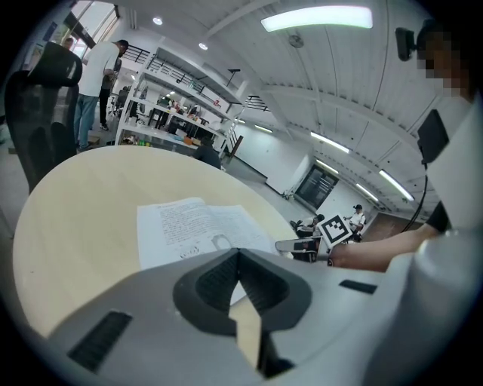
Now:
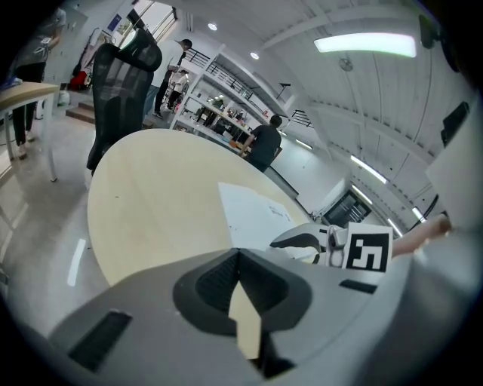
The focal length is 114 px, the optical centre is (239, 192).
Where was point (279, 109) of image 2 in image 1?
[232, 97]
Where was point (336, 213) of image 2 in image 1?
[306, 188]
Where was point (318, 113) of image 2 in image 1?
[273, 95]
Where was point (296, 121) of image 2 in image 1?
[252, 107]
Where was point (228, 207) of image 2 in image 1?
[151, 242]
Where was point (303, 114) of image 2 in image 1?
[258, 100]
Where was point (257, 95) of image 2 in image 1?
[207, 85]
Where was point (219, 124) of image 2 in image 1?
[173, 123]
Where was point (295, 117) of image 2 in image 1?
[250, 103]
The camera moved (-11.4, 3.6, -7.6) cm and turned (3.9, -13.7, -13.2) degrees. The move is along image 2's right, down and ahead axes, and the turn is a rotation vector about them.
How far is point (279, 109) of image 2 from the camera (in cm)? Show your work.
In image 1: (232, 97)
Lens distortion: too large to triangulate
Depth: about 201.8 cm
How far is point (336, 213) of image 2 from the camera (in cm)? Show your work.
In image 1: (306, 188)
Lens distortion: too large to triangulate
Depth: about 521.9 cm
